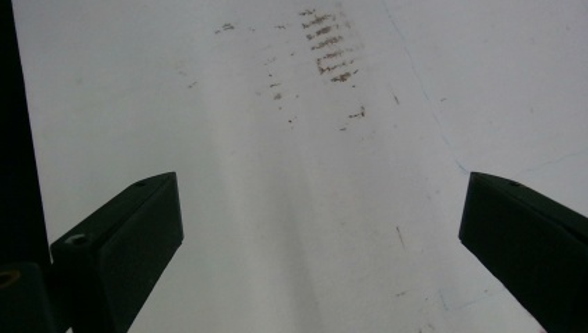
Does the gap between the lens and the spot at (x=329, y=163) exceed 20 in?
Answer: No
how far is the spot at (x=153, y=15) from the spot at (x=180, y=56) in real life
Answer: It comes to 45 mm.
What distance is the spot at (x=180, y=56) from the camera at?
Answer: 243 mm or so.
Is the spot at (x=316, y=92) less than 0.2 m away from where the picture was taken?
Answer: No
